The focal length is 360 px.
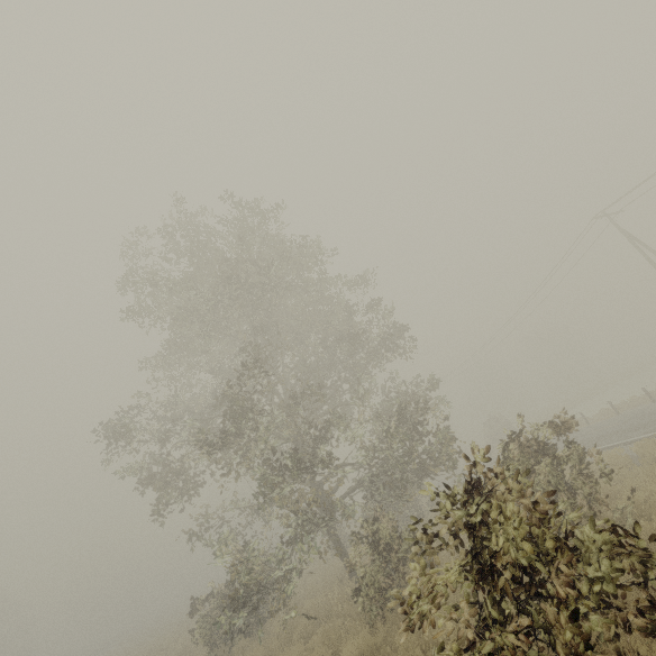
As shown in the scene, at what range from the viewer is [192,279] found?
54.1 ft

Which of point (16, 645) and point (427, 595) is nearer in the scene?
point (427, 595)

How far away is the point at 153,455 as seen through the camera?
18.4 m

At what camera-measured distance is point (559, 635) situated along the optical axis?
3258mm

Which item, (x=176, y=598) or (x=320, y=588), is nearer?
(x=320, y=588)

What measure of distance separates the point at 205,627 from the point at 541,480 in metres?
14.2

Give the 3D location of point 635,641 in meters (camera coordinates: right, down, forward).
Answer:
(4.33, 4.42, 5.04)

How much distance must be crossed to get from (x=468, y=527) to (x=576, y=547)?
1.14 metres

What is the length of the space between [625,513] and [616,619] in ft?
26.2

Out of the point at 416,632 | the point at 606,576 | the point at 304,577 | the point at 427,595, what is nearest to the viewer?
the point at 606,576

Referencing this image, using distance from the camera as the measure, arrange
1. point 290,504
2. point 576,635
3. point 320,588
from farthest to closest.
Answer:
point 320,588
point 290,504
point 576,635

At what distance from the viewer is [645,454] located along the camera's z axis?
1168 cm

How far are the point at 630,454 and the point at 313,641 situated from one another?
44.7 feet

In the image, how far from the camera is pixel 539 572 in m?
3.93

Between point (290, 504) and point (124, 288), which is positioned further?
point (124, 288)

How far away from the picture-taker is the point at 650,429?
15.2m

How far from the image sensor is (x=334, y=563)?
22508mm
